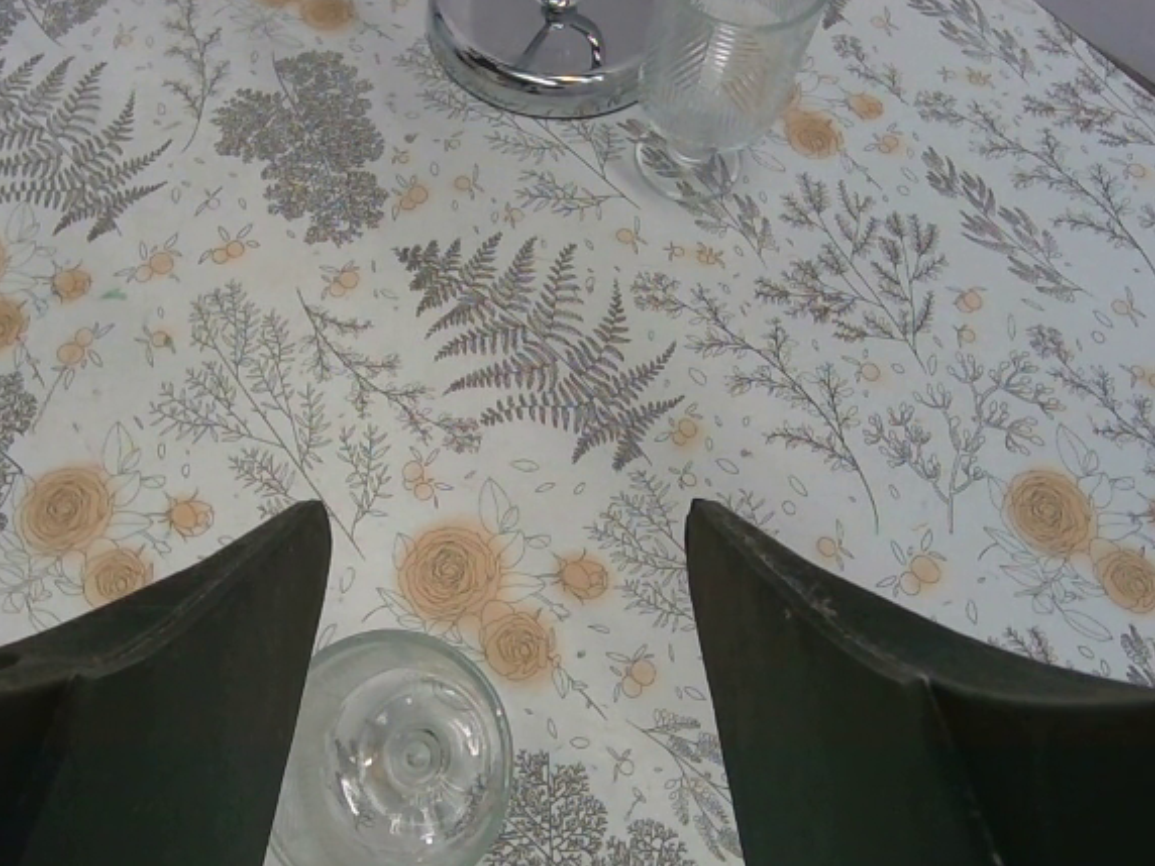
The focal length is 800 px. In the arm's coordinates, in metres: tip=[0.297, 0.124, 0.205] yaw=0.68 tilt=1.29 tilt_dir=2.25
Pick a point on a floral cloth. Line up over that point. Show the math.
Floral cloth: pixel (211, 267)
Spot straight below the gripper: (503, 655)
Gap right in the picture ≈ -0.147 m
Gap up in the picture ≈ 0.183 m
Picture right, in the arm's axes = (cos(yaw), sin(yaw)) = (cos(0.68), sin(0.68)) = (0.778, 0.629)
Picture up, in the arm's axes = (-sin(yaw), cos(yaw)) = (-0.629, 0.778)
Move = gap right × picture right + gap up × picture up = -0.147 × (0.778, 0.629) + 0.183 × (-0.629, 0.778) = (-0.229, 0.050) m
Goal = tip + move = (0.297, 0.124) + (-0.229, 0.050) = (0.068, 0.174) m
Length of the move = √((-0.229)² + 0.050²) = 0.234 m
Lined up already (within 0.02 m)? 0.234 ≥ 0.02, so no
